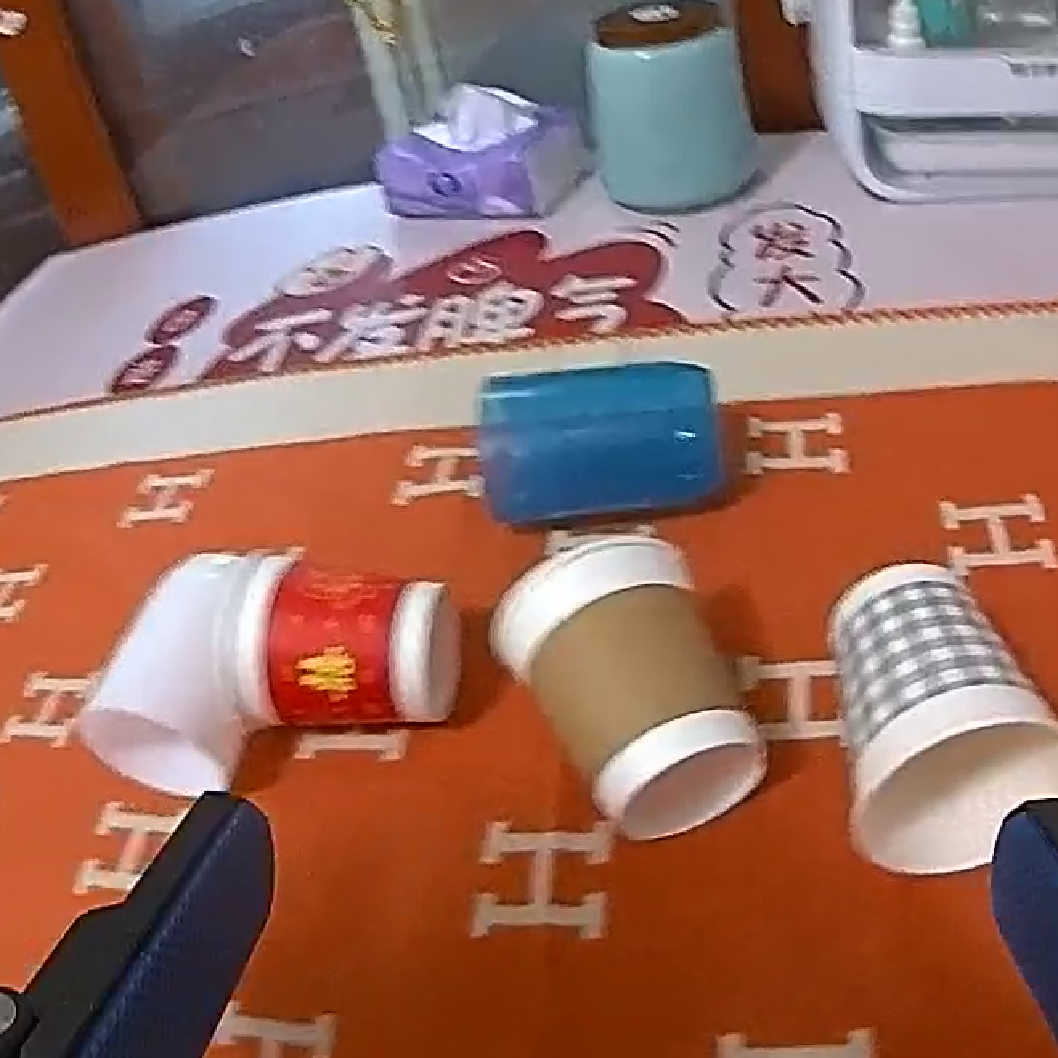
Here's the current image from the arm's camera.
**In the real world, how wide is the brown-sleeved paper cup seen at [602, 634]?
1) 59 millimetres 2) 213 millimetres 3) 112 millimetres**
1

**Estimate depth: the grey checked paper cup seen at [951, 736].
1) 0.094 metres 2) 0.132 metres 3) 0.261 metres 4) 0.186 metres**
3

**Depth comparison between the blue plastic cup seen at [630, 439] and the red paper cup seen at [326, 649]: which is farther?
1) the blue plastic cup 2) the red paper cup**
1

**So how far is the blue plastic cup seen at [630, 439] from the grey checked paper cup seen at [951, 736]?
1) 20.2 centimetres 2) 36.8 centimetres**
1

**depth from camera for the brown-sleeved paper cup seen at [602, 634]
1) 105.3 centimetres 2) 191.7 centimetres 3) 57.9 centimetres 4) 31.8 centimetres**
4

